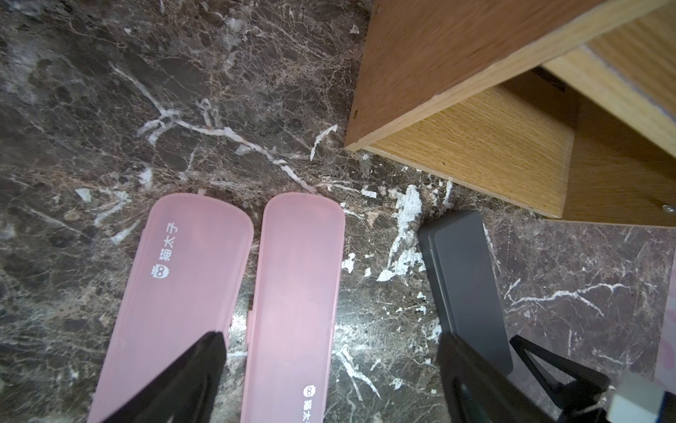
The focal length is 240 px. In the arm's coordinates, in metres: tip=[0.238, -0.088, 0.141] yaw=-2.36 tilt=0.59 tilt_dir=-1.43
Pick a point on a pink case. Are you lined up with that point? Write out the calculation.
Pink case: pixel (181, 291)
Where the gripper would land: (281, 273)
Gap right in the image ≈ -0.073 m
Gap up in the image ≈ -0.005 m
Image right, in the arm's axes = (cos(yaw), sin(yaw)) = (cos(-2.36), sin(-2.36)) = (-0.710, -0.704)
Image up, in the arm's axes = (-sin(yaw), cos(yaw)) = (0.704, -0.710)
Move = gap right × image right + gap up × image up = -0.073 × (-0.710, -0.704) + (-0.005) × (0.704, -0.710) = (0.048, 0.055) m
New position = tip + move = (0.238, -0.088) + (0.048, 0.055) = (0.286, -0.033) m
Distance to move = √(0.048² + 0.055²) = 0.073 m
Lined up (within 0.02 m)? 0.073 ≥ 0.02, so no
